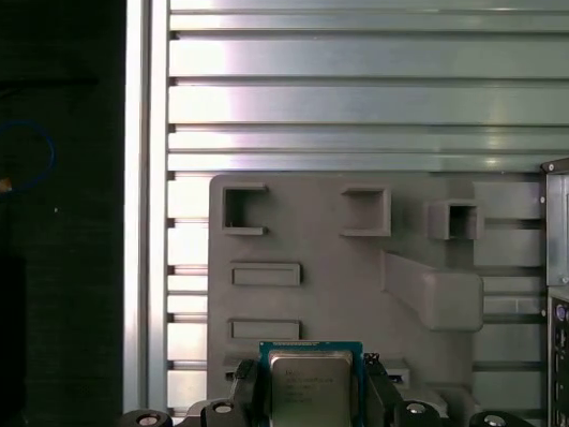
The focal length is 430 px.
the point at column 80, row 114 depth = 47.9 in
the cpu @ column 310, row 396 observed depth = 5.9 in
the grey-mauve plastic block @ column 350, row 291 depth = 13.7 in
farther object (the point at column 412, row 179 | the point at column 34, row 49) = The point at column 34, row 49
